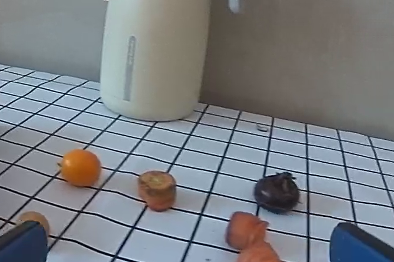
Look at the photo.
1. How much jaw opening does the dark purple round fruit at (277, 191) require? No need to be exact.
Approximately 4 cm
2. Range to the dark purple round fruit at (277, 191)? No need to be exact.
Approximately 39 cm
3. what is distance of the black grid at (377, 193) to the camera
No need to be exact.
Approximately 45 cm
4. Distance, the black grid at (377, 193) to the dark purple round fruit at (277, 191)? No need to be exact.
Approximately 14 cm
